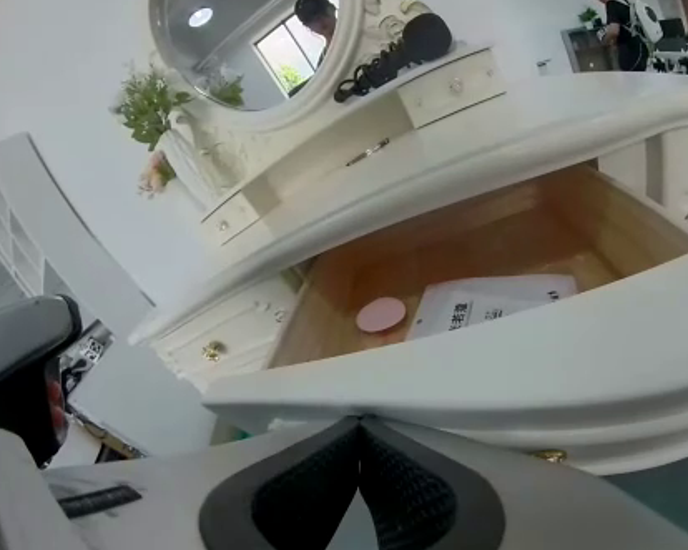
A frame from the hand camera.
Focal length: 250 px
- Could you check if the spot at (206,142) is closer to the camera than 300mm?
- No
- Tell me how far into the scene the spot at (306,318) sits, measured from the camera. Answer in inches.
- Approx. 9.9in
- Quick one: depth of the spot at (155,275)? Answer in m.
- Approx. 0.971m
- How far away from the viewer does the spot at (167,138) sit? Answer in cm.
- Approx. 48.1cm
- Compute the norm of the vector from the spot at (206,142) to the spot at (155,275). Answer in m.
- Approx. 0.703m
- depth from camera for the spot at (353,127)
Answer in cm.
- Approx. 48.1cm
